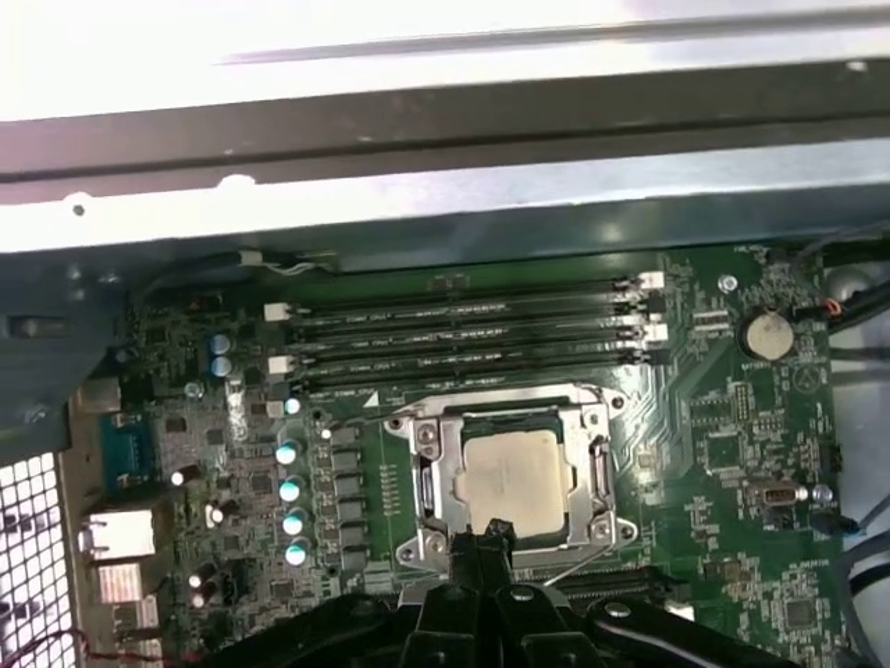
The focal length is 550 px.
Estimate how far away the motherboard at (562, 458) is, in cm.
23.0
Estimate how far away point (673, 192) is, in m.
0.083
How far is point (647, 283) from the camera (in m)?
0.218
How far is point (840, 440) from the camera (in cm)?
25.5
